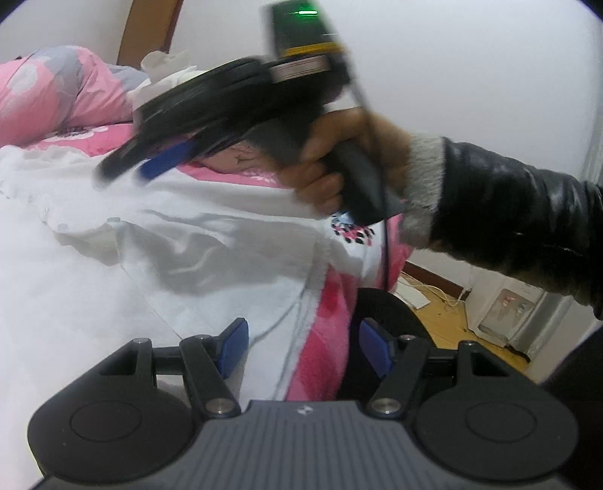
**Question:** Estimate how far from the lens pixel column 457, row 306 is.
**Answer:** 122.9 cm

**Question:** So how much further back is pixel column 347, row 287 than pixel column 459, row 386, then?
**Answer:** 18.5 cm

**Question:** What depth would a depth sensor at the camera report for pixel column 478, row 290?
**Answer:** 112.7 cm

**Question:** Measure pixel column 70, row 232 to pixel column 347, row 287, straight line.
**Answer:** 26.0 cm

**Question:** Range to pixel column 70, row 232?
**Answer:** 18.9 cm

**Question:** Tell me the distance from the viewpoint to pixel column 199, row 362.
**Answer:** 7.9 cm

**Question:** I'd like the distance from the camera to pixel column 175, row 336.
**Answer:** 14.7 cm

